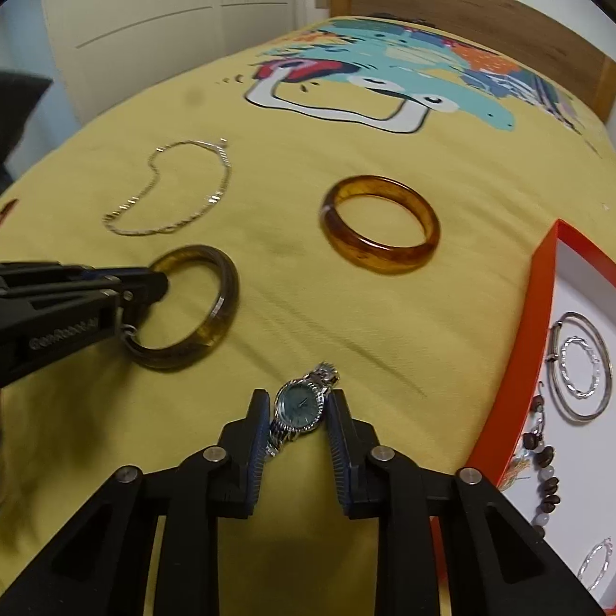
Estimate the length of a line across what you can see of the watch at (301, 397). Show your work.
Real size ~ 4.0 cm
Edges: (280, 447), (316, 366)
Apparent size = sqrt((316 - 280)**2 + (447 - 366)**2) = 89 px
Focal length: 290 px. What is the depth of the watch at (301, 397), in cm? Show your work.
Distance from the camera = focal length * real size / apparent size = 290 * 4.0 / 89 = 13.0 cm
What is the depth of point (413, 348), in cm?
13.2
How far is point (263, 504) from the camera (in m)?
0.106
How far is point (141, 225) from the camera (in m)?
0.185
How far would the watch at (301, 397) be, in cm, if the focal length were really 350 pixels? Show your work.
Distance from the camera = focal length * real size / apparent size = 350 * 4.0 / 89 = 15.7 cm
